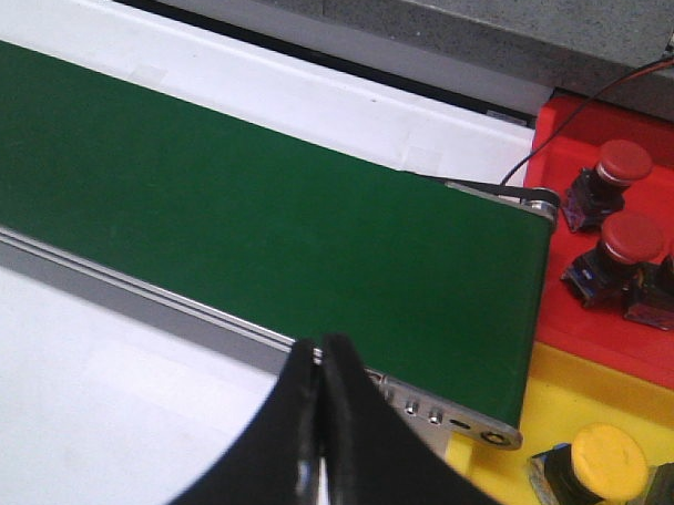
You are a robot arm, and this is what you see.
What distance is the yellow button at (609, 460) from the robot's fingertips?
roughly 0.233m
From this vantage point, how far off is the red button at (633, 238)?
roughly 0.357m
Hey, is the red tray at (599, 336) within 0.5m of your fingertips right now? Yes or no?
yes
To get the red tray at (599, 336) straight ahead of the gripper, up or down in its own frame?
down
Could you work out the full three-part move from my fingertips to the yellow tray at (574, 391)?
right 0.170m; down 0.160m; forward 0.214m
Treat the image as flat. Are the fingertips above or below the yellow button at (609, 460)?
above
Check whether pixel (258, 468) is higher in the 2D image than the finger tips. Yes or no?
no
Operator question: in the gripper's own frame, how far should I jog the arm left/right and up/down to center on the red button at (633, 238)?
right 0.201m; down 0.058m
